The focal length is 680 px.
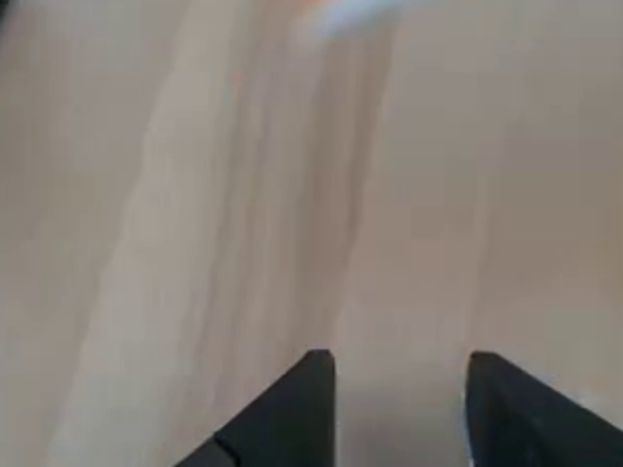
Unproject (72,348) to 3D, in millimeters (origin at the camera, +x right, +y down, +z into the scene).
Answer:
(-44, 21, 127)

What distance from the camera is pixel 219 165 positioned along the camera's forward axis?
138 mm

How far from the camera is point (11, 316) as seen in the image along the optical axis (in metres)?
0.133

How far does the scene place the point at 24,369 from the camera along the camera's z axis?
0.127 m

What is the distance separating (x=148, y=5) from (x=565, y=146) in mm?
95

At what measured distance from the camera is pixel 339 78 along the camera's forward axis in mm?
140

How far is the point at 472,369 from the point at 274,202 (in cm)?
5.1

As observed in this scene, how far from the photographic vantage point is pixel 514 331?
0.369 feet

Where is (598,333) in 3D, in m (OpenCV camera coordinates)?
(0.047, 0.016, 0.109)

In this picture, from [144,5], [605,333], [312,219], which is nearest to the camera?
[605,333]

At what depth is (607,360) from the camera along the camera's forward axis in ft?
0.351

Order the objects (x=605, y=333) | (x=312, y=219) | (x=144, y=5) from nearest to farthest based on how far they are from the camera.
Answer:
(x=605, y=333)
(x=312, y=219)
(x=144, y=5)

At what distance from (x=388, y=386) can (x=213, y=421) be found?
0.031 metres

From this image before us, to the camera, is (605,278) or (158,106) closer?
(605,278)

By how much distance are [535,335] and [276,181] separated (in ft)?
0.183

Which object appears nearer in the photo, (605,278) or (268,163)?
(605,278)

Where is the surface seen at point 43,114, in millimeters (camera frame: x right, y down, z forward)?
(-57, -25, 151)

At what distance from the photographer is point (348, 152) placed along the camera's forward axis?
133 millimetres

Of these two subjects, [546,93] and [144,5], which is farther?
[144,5]

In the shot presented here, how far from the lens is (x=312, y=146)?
135 mm

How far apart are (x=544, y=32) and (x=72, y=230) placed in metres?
0.100

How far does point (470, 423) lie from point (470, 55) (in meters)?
0.073

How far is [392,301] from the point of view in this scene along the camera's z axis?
119mm
